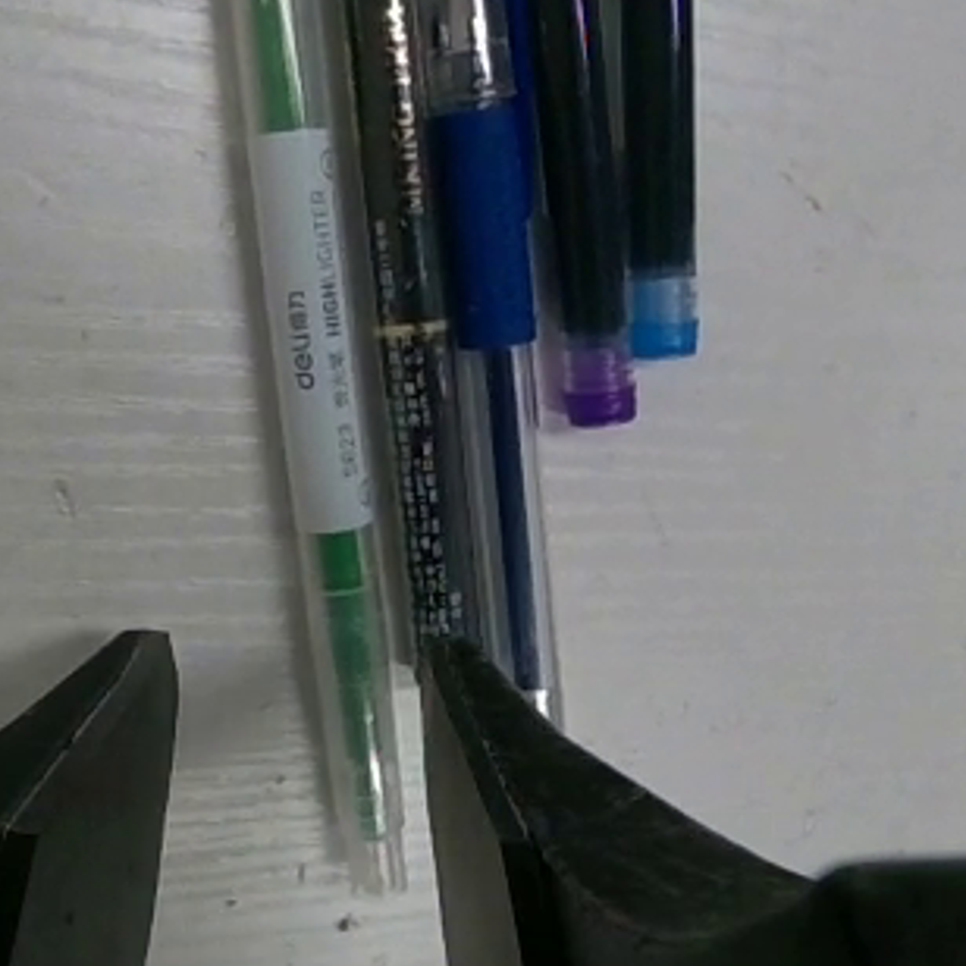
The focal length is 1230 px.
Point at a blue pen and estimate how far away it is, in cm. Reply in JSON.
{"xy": [481, 136], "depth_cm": 14.8}
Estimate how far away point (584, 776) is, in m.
0.098
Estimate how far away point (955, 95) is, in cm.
17.9
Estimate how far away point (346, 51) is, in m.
0.147
